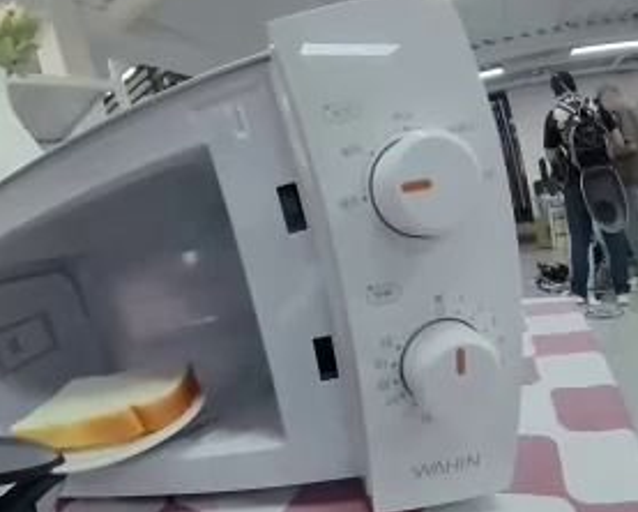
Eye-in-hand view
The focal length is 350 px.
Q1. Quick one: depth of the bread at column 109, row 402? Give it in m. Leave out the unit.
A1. 0.19

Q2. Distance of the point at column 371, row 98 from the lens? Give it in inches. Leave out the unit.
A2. 6

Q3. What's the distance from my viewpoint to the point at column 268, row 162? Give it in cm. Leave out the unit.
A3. 17

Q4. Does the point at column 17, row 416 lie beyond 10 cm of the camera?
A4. Yes

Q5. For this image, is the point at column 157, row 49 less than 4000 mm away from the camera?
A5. Yes

